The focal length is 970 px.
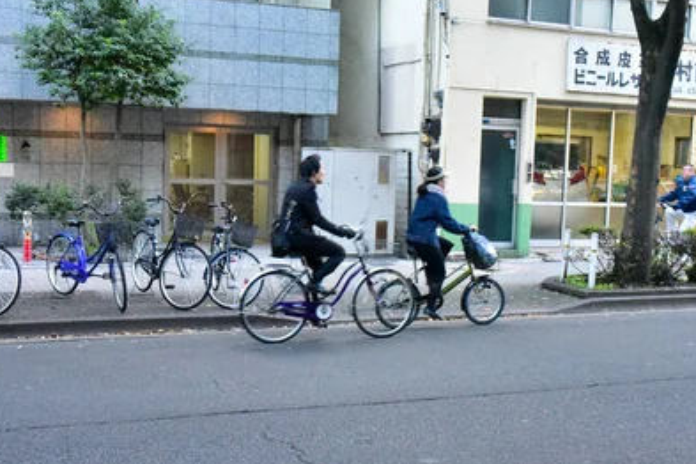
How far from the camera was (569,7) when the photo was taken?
18.2 meters

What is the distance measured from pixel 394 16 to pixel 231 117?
3.68 m

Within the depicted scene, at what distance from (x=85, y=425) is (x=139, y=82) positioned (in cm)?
960

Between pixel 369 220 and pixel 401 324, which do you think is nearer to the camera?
pixel 401 324

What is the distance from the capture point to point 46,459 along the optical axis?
5.78m

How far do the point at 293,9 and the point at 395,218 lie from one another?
165 inches

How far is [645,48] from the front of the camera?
13.3 meters

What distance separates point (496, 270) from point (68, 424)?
9.85m

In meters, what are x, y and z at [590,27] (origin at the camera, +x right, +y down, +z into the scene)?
(4.57, -3.85, 18.39)

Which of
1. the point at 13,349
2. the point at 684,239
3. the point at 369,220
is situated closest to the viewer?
the point at 13,349

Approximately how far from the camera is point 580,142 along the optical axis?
749 inches

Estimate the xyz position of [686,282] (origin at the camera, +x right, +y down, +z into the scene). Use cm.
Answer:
(484, 72, 1382)

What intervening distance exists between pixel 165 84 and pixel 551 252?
7.84 meters

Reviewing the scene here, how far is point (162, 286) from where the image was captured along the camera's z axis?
11376mm

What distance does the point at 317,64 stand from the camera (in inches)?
706

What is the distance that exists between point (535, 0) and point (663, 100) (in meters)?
5.47

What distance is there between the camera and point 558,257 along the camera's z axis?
18.0 meters

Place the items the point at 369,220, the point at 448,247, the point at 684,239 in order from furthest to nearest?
the point at 369,220 > the point at 684,239 > the point at 448,247

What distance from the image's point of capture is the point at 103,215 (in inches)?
490

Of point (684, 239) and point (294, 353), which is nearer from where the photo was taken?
point (294, 353)

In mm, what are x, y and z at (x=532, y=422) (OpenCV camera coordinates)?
(1304, 1348, 6832)

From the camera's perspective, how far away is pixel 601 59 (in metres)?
18.3

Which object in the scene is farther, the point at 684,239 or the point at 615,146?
the point at 615,146
